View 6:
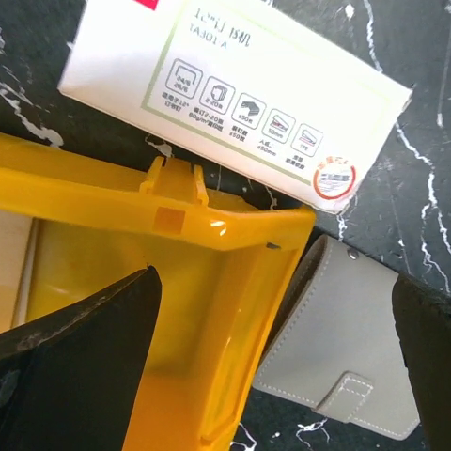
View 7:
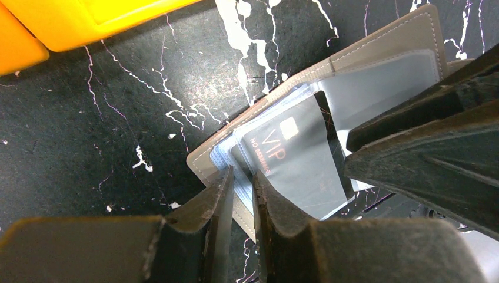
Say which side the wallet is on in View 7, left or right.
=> right
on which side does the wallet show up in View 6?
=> right
